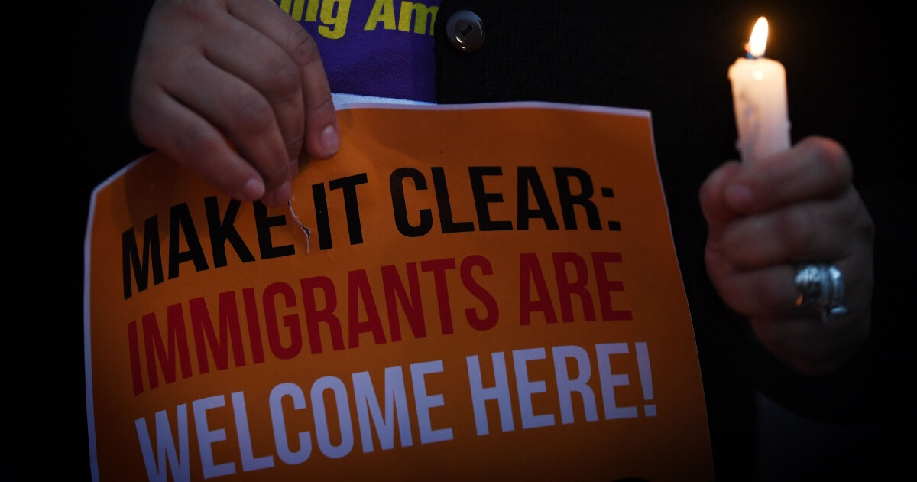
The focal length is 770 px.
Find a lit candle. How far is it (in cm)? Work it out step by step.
Pixel: (760, 99)
Endpoints: (758, 18), (762, 156)
Span in pixels = √((762 - 758)² + (156 - 18)²) = 138 px
Real span ≈ 4.8 cm
Distance = focal length · real span / span in pixels = 770 · 4.8 / 138 = 26.8 cm
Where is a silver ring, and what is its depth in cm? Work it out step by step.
Pixel: (820, 291)
Endpoints: (808, 265), (833, 318)
Span in pixels = √((833 - 808)² + (318 - 265)²) = 59 px
Real span ≈ 2.5 cm
Distance = focal length · real span / span in pixels = 770 · 2.5 / 59 = 32.6 cm
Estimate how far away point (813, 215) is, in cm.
31.1
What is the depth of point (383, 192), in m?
0.389
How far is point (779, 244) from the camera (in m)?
0.310
